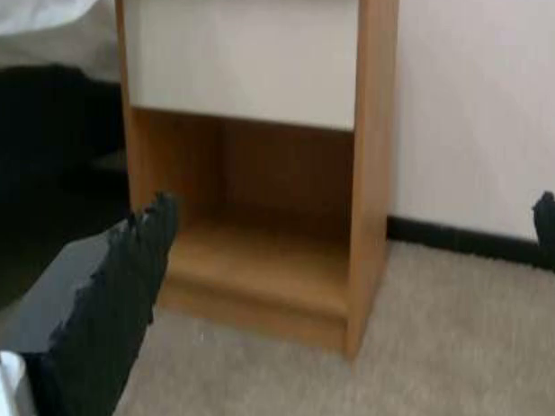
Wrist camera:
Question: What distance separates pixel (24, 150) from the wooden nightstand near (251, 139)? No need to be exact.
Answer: 18 inches

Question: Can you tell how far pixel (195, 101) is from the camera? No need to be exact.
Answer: 27 inches

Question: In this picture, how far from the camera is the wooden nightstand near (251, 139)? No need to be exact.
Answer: 40 inches

